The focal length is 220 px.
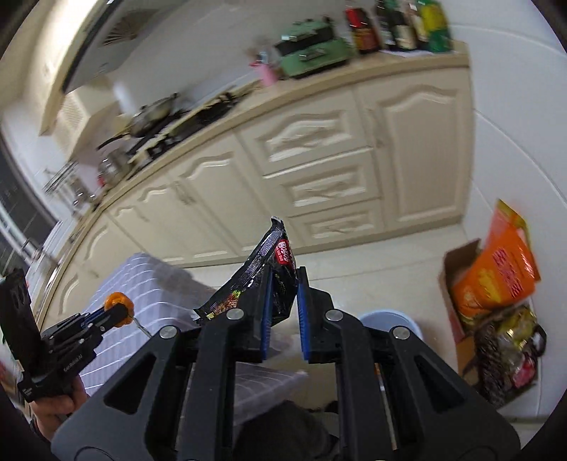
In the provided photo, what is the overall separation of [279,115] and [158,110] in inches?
30.30

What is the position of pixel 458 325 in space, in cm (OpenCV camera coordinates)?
(54.6, 33.2, 46.2)

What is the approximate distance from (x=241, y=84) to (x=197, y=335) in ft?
4.209

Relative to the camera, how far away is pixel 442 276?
2.062ft

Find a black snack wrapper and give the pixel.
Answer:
(275, 270)

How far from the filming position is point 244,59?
936 millimetres

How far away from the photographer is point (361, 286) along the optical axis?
91.3 cm

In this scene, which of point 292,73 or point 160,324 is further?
point 292,73

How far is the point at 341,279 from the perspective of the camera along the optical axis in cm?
98.6

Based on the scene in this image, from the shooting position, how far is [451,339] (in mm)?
560

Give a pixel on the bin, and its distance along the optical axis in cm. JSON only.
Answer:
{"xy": [390, 321], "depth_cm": 57.4}

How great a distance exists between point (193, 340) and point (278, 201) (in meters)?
0.837

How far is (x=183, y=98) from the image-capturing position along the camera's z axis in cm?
112.2

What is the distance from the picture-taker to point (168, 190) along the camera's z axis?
932 mm

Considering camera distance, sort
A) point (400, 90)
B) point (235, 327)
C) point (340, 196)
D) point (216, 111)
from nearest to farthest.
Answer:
point (235, 327)
point (400, 90)
point (340, 196)
point (216, 111)

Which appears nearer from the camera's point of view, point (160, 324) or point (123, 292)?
point (160, 324)

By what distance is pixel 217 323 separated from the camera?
74 millimetres

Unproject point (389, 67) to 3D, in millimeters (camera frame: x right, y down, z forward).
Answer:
(295, -428, 453)

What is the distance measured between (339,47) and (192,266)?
157.3 centimetres
